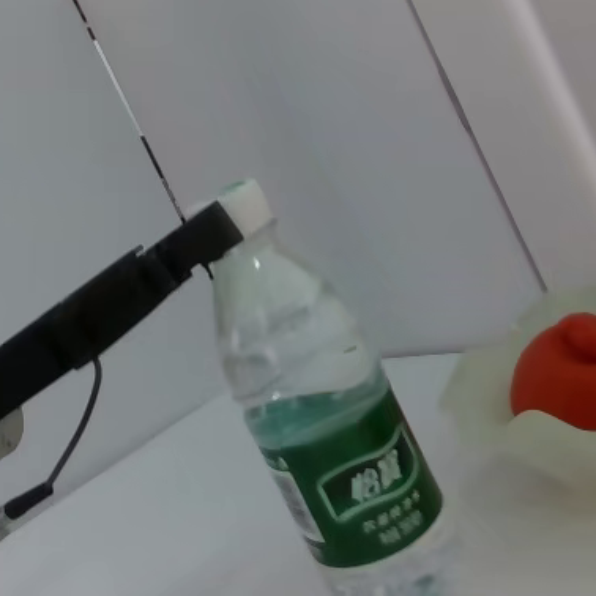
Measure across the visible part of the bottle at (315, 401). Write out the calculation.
Physical size ≈ 5.9 cm
Edges: (250, 432), (382, 370)
Size in the image = √((382 − 250)² + (432 − 370)²) = 146 px
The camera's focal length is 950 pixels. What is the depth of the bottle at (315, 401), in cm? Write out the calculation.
Distance from the camera = focal length × physical size ÷ size in the image = 950 × 5.9 ÷ 146 = 38.4 cm
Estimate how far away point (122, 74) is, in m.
0.979
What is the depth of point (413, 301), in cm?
78.7
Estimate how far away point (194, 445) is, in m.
0.839
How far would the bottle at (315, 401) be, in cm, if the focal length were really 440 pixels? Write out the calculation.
Distance from the camera = focal length × physical size ÷ size in the image = 440 × 5.9 ÷ 146 = 17.8 cm
